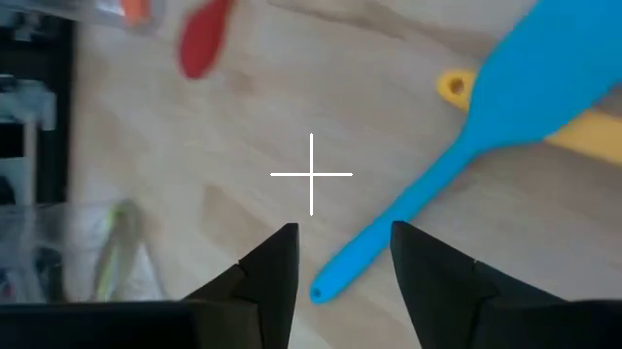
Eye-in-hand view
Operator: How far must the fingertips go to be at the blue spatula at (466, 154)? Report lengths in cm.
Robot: Estimated at 6.4 centimetres.
